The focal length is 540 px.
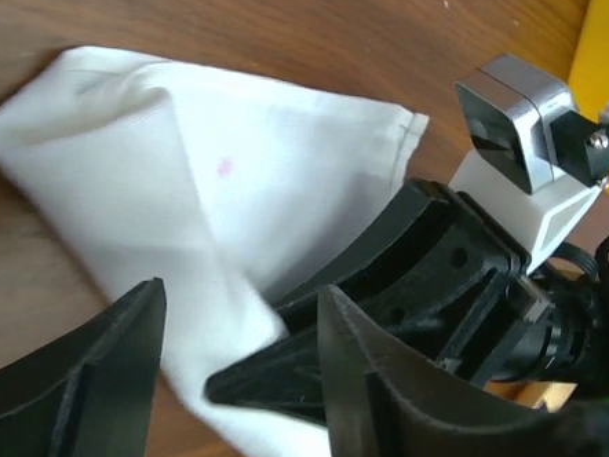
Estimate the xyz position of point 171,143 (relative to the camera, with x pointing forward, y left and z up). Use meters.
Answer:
(0.177, 0.045, 0.029)

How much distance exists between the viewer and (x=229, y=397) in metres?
0.213

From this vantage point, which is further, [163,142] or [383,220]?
[383,220]

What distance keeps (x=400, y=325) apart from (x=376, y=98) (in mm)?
123

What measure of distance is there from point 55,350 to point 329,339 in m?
0.058

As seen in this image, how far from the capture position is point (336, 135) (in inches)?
10.09

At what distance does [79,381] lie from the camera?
0.081 metres

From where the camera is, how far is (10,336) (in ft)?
0.562

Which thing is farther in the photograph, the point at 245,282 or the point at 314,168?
the point at 314,168

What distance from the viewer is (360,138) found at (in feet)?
0.881

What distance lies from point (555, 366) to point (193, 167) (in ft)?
0.597

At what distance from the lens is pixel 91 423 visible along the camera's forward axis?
3.32 inches

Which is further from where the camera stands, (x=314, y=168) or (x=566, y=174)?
(x=314, y=168)

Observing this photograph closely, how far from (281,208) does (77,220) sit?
0.323 feet

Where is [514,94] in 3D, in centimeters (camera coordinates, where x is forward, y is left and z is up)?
(19.0, -7.3, 4.7)

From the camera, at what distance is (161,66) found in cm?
18.1

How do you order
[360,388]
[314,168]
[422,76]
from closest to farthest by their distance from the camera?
[360,388] < [314,168] < [422,76]

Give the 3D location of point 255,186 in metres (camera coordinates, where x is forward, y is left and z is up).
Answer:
(0.229, 0.021, 0.018)

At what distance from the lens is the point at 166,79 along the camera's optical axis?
0.183 meters

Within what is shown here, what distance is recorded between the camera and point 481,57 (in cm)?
33.3

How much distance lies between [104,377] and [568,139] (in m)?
0.166

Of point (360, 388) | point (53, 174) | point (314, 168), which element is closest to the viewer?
point (360, 388)

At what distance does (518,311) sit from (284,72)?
0.429 ft
